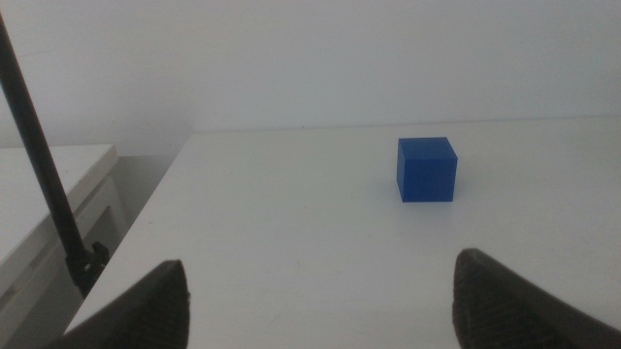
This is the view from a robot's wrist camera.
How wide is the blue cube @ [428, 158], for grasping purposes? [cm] Looks like 5.8 centimetres.
